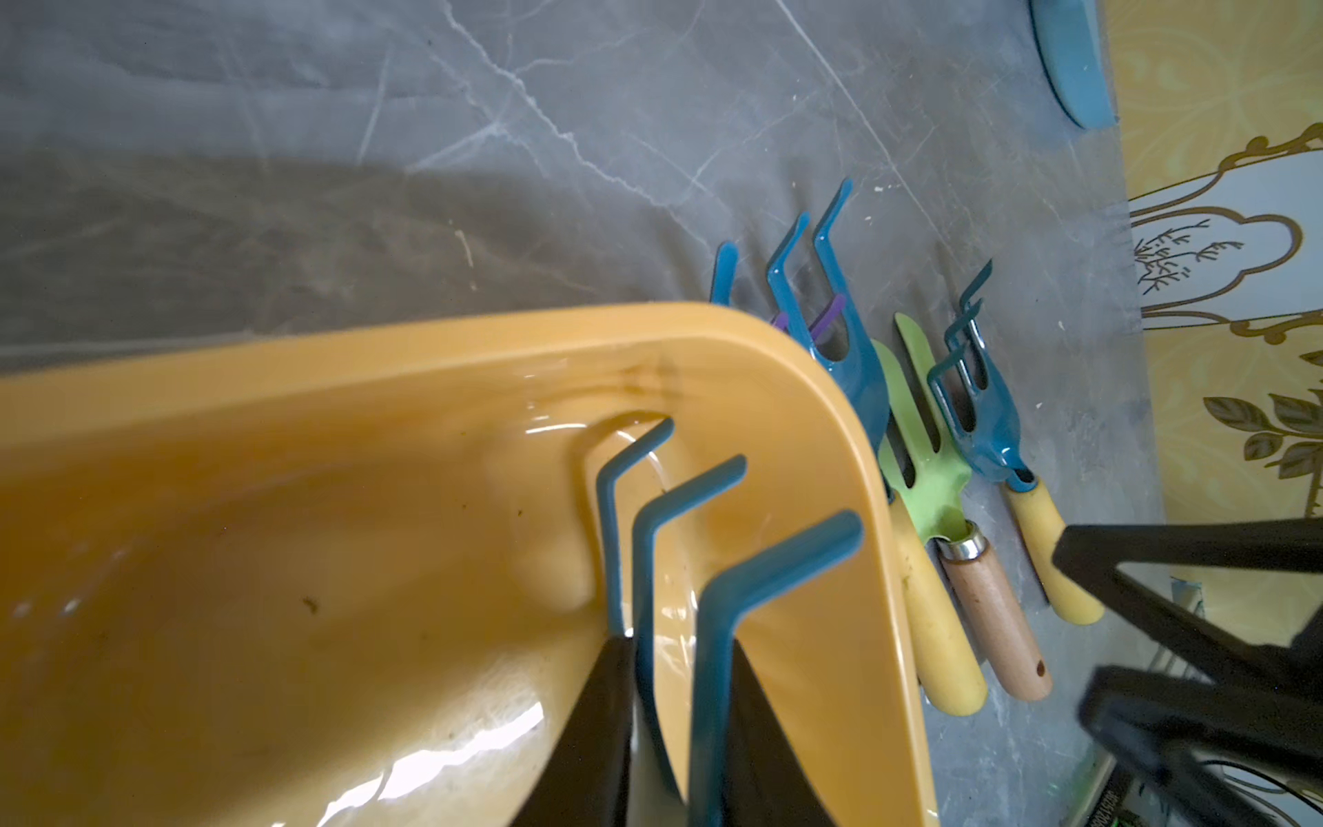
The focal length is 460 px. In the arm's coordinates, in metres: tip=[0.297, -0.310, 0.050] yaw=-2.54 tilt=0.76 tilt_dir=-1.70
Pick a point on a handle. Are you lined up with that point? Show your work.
Handle: at (1040, 521)
Spot straight below the gripper: (585, 600)
Offset right in the image ≈ 0.270 m
Offset up in the image ≈ -0.004 m
Image right, in the arm's axes = (cos(yaw), sin(yaw)) = (cos(-2.54), sin(-2.54)) = (-0.824, -0.566)
Image up, in the arm's axes = (-sin(yaw), cos(yaw)) = (0.566, -0.824)
Move = offset right × image right + offset up × image up = 0.270 × (-0.824, -0.566) + (-0.004) × (0.566, -0.824) = (-0.225, -0.150) m
New position = tip + move = (0.297, -0.310) + (-0.225, -0.150) = (0.072, -0.460) m
Length of the move = √((-0.225)² + (-0.150)²) = 0.270 m
Lined up (within 0.02 m)? 0.270 ≥ 0.02, so no
